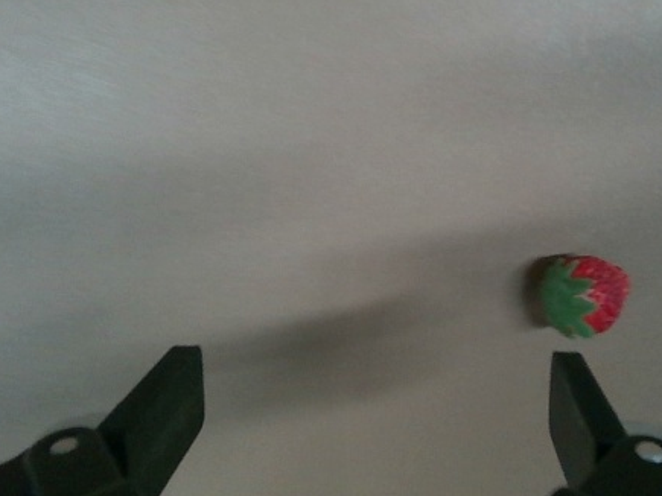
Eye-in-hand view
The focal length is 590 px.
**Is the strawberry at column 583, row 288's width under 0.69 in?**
No

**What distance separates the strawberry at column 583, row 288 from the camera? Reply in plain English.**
8.6 in.

